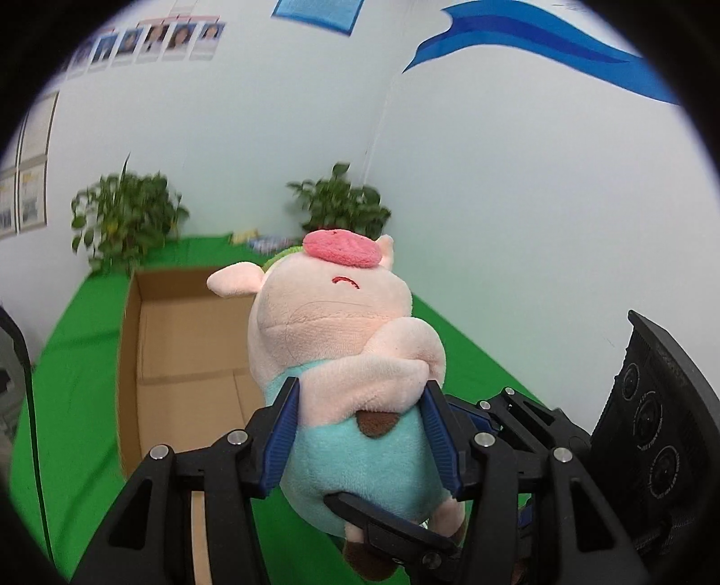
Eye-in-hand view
Could you estimate how far the open cardboard box is from the camera? Don't guess: give "not visible" if it isn't shown.
38.0 centimeters

What's the camera's distance to pixel (301, 393)?
9.9 centimeters

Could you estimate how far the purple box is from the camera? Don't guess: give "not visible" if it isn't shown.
not visible

distance from camera to pixel (335, 348)?
10.4 centimeters

